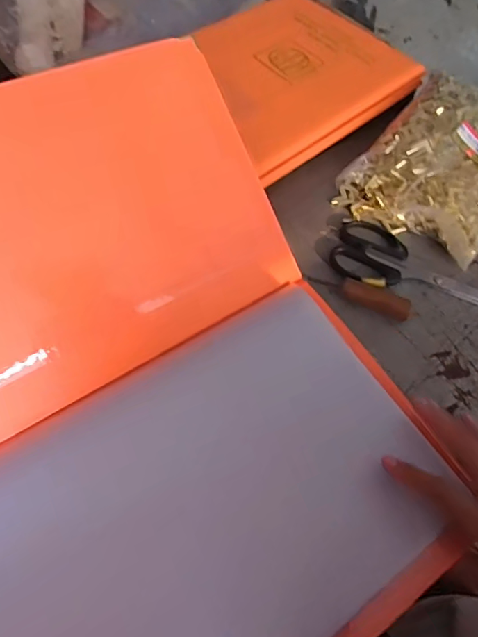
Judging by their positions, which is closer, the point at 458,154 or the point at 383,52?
the point at 458,154

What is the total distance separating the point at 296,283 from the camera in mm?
435

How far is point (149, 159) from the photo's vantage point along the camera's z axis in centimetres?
41.9

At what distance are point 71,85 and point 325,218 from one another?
10.67 inches

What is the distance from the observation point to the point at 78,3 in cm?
57.6

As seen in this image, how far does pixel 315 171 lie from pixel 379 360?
0.237m

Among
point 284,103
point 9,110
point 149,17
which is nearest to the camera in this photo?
point 9,110

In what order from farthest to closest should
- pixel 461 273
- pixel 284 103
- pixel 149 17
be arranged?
1. pixel 149 17
2. pixel 284 103
3. pixel 461 273

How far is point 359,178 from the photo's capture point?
501 mm

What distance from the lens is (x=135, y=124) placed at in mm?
411

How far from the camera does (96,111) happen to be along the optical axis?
402 millimetres

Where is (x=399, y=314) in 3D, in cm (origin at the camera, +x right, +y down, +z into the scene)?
(14.6, -0.7, 42.5)

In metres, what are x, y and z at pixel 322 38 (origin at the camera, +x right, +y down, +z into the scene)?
(0.110, -0.369, 0.576)

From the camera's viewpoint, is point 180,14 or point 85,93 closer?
point 85,93

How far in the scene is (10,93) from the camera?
37.4cm

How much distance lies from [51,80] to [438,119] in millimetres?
396

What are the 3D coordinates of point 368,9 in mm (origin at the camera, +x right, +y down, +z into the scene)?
(341, -817, 1141)

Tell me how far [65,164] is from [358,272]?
0.284m

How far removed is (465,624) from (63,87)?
22.32 inches

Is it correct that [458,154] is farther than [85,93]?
Yes

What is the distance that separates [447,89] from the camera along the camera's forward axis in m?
0.515

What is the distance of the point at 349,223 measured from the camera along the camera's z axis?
0.486 m

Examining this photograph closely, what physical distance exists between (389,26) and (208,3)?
72.3 cm
